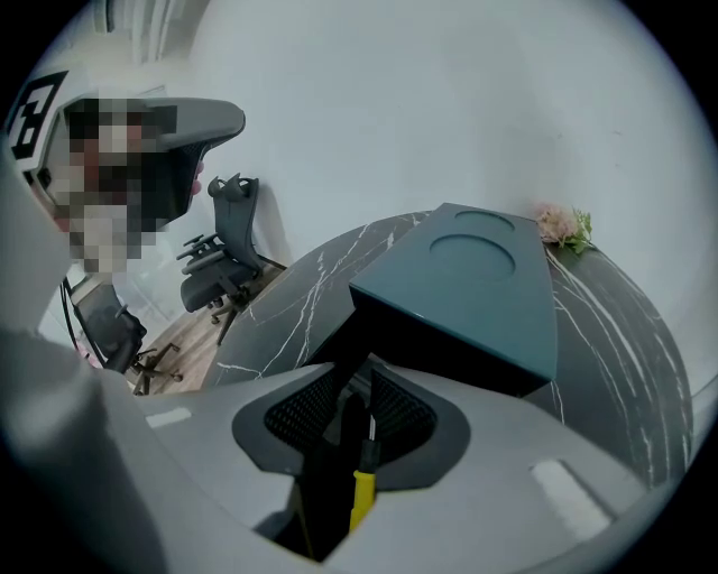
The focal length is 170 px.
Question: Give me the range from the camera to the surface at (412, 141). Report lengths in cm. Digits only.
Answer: 37.4

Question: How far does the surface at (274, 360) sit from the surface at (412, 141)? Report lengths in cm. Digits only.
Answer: 57.0

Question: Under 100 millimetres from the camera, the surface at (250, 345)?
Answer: no

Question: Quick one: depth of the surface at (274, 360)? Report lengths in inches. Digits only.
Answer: 6.2

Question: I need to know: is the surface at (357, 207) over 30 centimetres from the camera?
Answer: yes

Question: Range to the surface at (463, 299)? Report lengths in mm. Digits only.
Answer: 100

